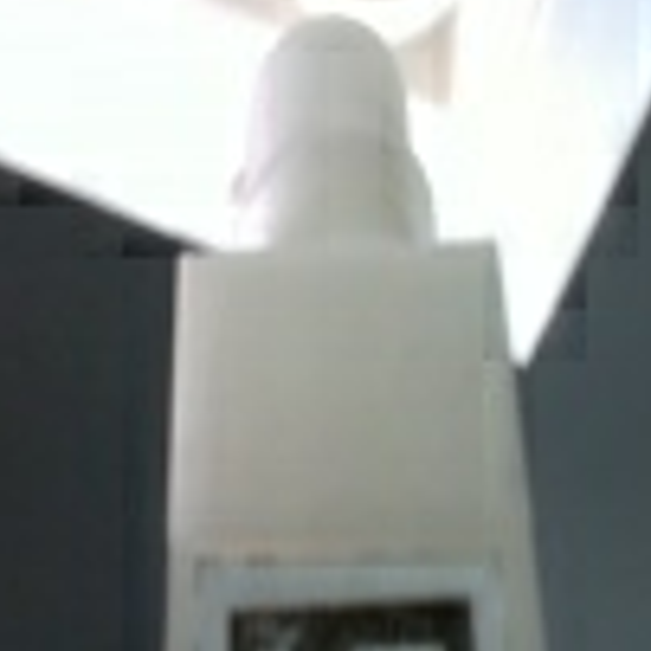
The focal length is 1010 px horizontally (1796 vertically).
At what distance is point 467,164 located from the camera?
0.519ft

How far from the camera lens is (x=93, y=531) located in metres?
0.240

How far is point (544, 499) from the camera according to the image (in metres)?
0.238

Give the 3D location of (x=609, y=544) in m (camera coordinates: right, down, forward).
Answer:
(0.068, 0.029, 0.246)

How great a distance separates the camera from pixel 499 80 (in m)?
0.151

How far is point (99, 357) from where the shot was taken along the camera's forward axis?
0.215 m

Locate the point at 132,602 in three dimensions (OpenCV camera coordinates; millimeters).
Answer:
(-48, 39, 252)

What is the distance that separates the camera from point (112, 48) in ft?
0.486

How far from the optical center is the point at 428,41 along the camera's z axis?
0.156 m

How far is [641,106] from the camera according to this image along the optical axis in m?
0.154

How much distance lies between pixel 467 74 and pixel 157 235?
7.5 cm

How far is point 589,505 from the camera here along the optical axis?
0.788 feet

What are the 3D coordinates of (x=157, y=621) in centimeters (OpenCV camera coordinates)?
(-4.2, 4.2, 25.6)
